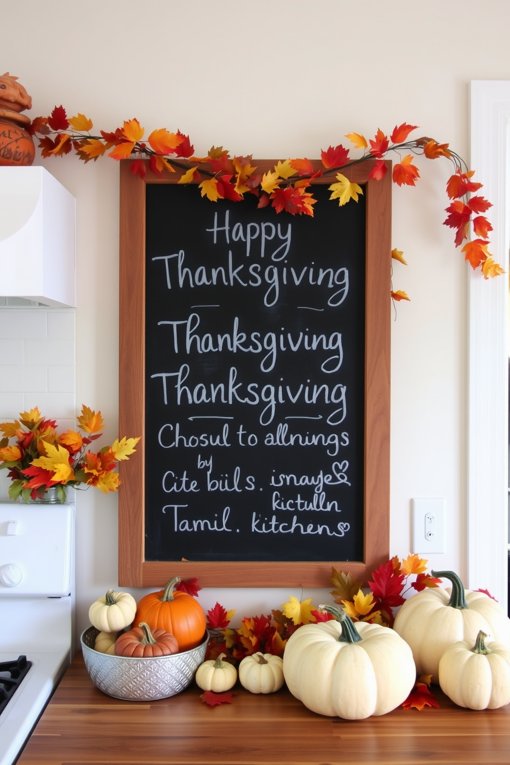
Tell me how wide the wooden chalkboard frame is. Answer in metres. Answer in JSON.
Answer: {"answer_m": 0.59}
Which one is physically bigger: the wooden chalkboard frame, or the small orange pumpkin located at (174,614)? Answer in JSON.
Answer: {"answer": "wooden chalkboard frame"}
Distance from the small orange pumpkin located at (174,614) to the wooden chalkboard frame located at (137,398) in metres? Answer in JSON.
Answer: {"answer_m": 0.47}
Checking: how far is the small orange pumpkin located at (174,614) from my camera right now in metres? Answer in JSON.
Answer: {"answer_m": 1.82}
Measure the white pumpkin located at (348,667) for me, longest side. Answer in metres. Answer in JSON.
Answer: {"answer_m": 0.25}
